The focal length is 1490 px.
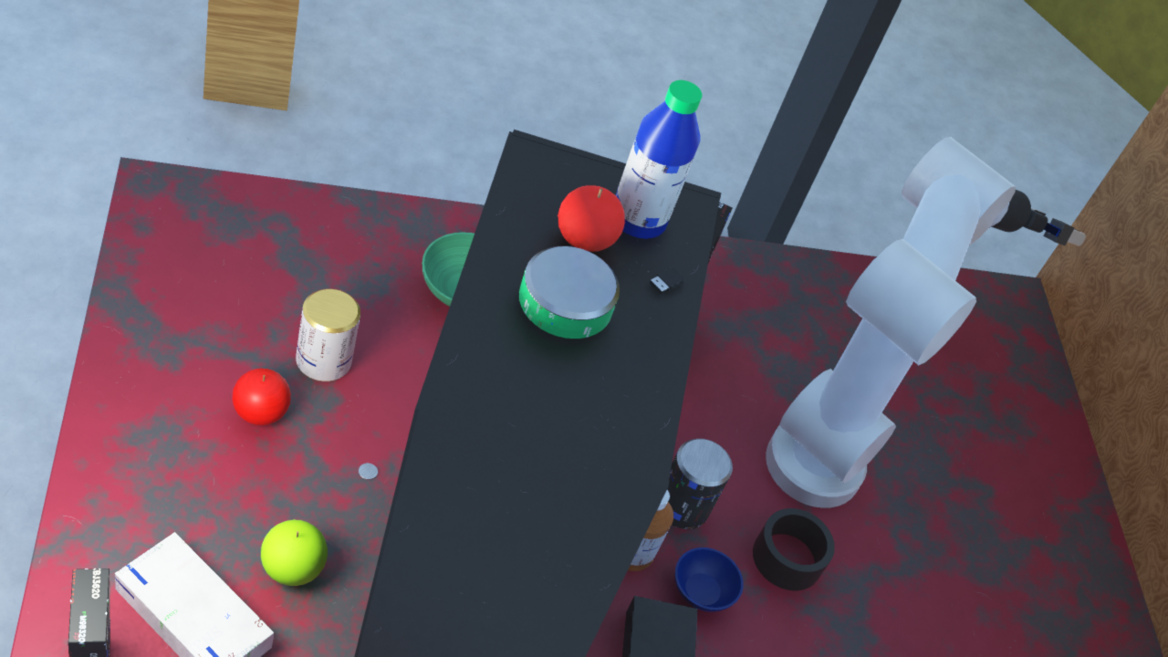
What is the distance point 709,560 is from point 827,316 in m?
0.523

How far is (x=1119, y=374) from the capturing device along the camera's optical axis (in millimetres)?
2193

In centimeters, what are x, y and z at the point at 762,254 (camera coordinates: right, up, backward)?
(27.9, 11.6, -233.4)

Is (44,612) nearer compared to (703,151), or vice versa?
(44,612)

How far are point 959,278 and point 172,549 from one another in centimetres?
131.9

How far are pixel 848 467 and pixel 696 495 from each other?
0.695 feet

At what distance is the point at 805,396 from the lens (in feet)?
6.474

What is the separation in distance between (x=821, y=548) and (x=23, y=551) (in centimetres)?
132.7

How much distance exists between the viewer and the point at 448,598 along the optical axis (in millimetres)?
1412

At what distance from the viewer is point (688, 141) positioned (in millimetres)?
1324

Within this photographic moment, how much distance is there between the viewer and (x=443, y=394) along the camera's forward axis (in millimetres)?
1233

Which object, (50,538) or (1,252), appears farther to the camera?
(1,252)

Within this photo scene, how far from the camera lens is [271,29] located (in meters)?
3.072

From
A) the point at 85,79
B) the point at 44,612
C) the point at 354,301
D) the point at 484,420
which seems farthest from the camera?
the point at 85,79

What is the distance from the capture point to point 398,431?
1957 millimetres

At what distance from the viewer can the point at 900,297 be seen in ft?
5.776

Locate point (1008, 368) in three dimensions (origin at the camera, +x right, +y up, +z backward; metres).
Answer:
(0.654, -0.061, -2.298)
